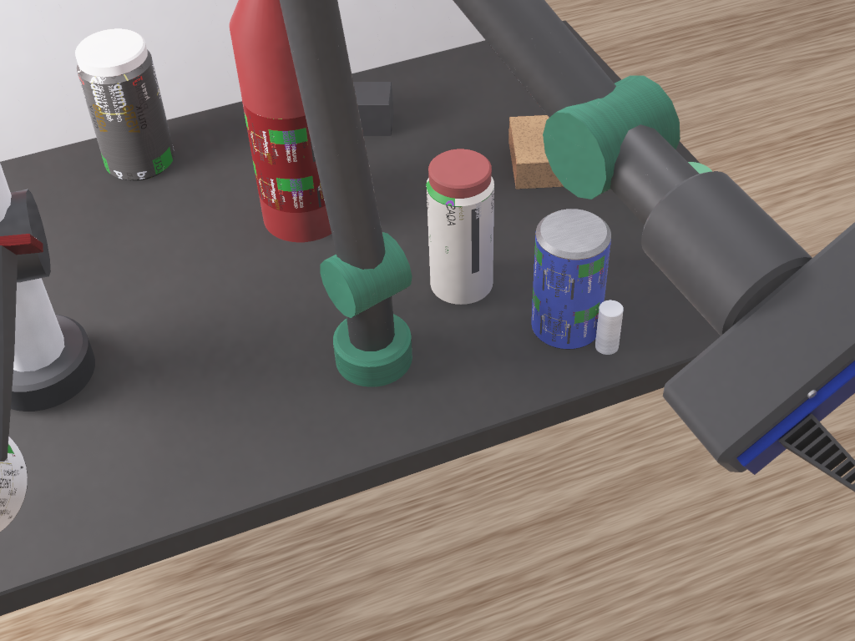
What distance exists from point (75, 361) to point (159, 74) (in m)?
0.673

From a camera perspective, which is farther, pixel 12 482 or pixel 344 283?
pixel 344 283

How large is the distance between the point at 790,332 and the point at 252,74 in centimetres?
63.1

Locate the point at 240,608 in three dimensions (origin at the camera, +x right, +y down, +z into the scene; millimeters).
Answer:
(-277, 427, 1682)

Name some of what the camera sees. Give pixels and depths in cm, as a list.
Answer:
- can (569, 277): 99.1 cm

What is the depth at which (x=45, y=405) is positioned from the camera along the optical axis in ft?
3.354

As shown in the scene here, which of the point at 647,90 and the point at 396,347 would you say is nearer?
the point at 647,90

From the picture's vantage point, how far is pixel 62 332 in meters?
1.050

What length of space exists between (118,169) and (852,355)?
2.959ft

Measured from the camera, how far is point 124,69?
116.1cm

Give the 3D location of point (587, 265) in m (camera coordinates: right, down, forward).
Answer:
(0.138, -0.047, 0.982)

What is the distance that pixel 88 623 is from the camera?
1.673 m

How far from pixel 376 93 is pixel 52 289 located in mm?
416

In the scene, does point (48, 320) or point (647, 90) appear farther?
point (48, 320)

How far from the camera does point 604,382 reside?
103.2 centimetres

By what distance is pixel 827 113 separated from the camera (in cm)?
249.0

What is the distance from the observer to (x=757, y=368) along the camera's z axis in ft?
1.856

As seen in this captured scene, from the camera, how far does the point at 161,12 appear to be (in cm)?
151.9
